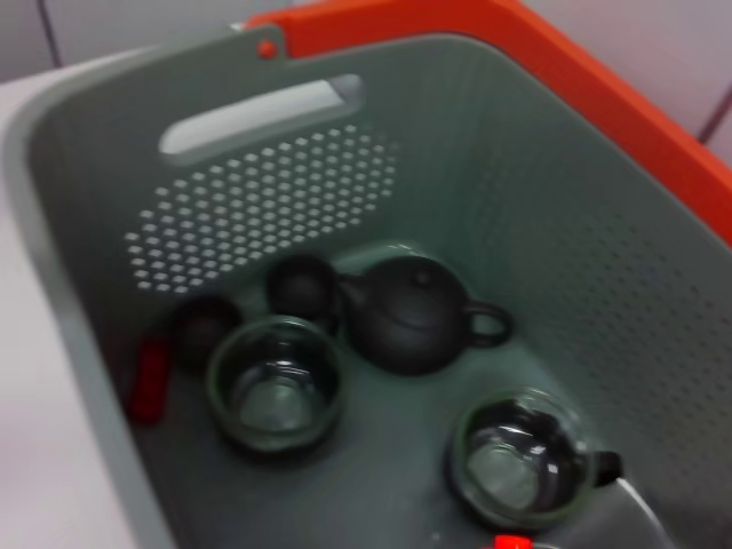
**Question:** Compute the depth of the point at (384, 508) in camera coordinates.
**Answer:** 39.1 cm.

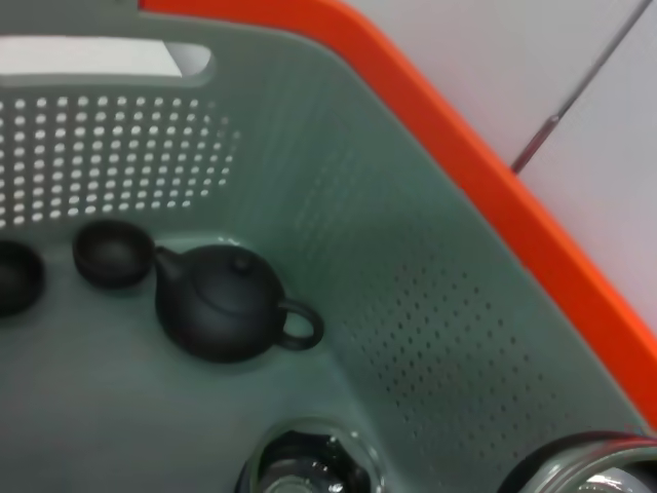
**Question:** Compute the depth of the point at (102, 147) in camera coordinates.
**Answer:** 35.0 cm.

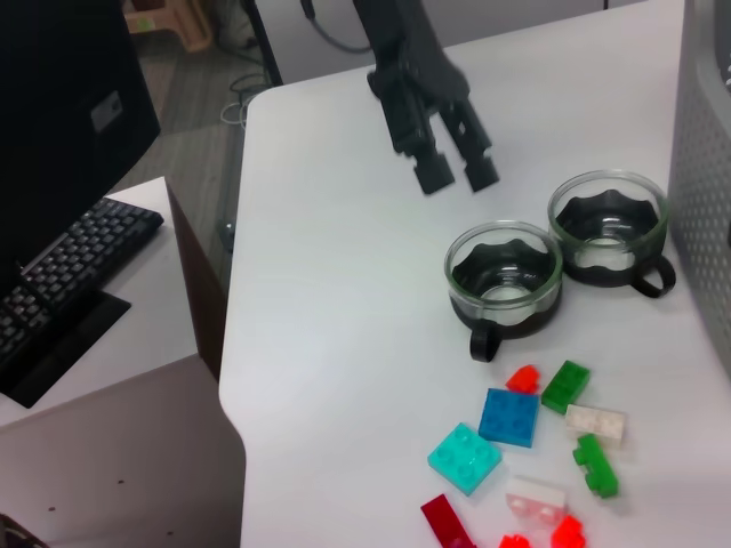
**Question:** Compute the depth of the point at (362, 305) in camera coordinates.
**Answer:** 50.9 cm.

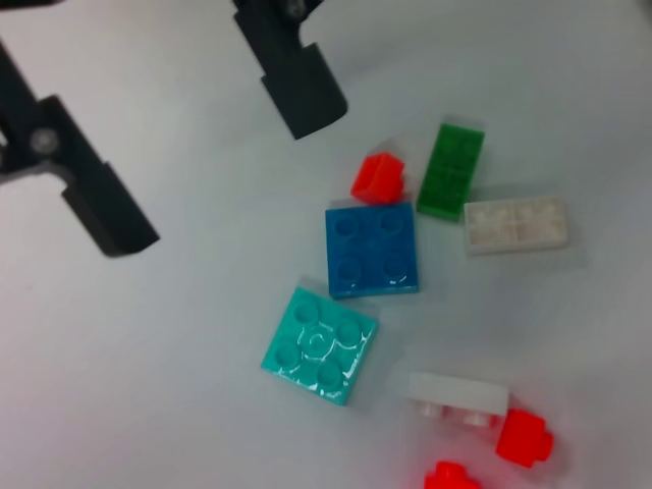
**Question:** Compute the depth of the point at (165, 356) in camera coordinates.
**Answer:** 22.6 cm.

